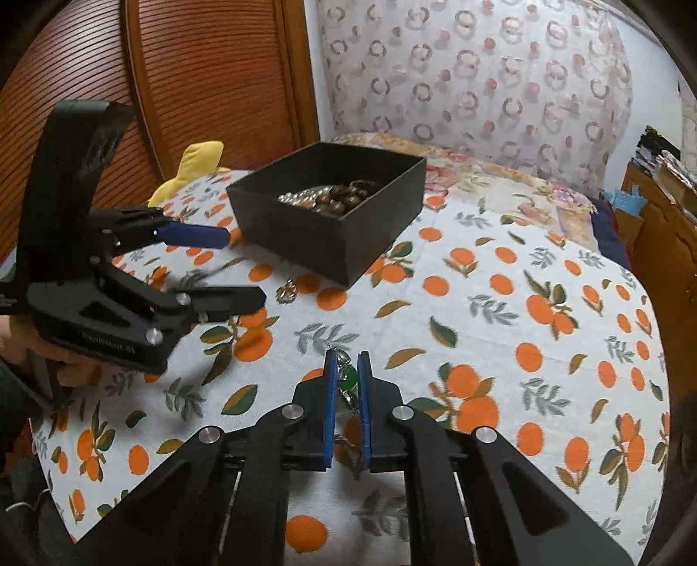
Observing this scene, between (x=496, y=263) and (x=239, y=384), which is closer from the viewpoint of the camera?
(x=239, y=384)

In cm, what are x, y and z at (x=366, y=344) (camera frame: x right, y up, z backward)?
(1.1, -3.0, -15.7)

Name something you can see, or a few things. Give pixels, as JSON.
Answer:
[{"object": "green-beaded chain", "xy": [347, 378]}]

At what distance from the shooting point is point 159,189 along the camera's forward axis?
46.7 cm

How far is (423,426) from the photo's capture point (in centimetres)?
7.1

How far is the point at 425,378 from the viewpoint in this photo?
139mm

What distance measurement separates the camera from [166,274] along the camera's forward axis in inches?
8.76

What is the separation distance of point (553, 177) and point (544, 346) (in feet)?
6.63

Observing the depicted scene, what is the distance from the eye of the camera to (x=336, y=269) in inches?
7.10

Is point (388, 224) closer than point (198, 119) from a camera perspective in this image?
Yes

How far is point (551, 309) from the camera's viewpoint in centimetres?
15.8

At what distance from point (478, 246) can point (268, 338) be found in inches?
7.16

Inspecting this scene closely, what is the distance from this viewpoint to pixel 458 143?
5.279 ft

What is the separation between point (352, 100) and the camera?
173.5 centimetres

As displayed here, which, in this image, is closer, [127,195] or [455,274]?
[455,274]

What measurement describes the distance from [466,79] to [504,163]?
26.30 inches

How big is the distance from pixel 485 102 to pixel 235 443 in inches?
80.83

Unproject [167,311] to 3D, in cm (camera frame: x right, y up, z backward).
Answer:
(-7.7, -0.8, -9.7)
